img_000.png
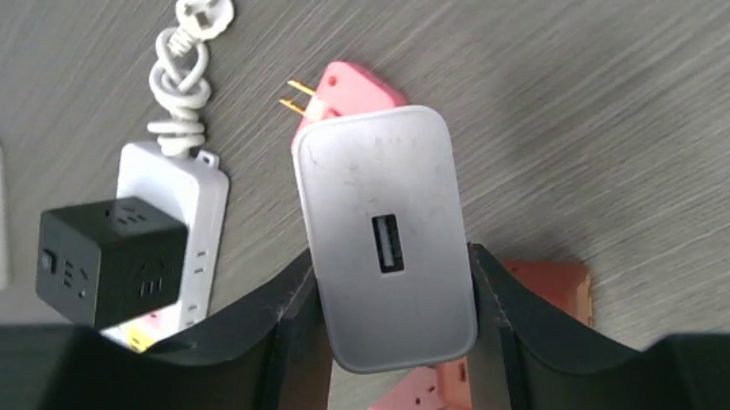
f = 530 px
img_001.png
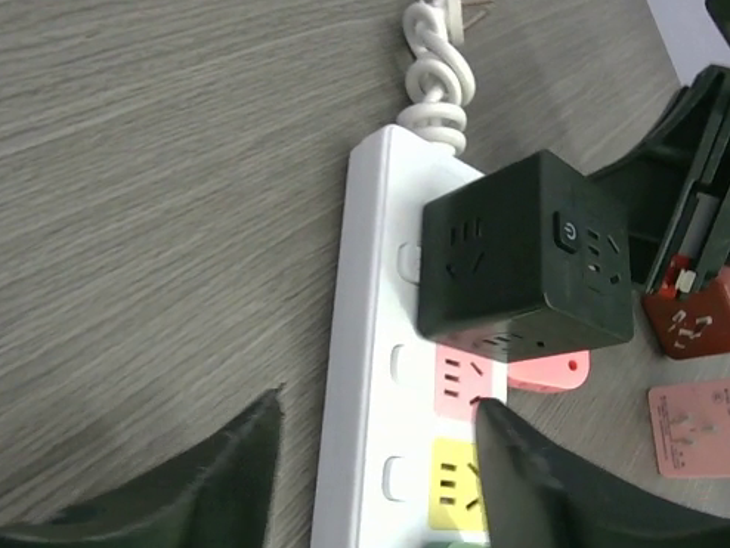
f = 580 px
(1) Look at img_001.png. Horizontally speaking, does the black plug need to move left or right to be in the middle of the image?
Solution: Left.
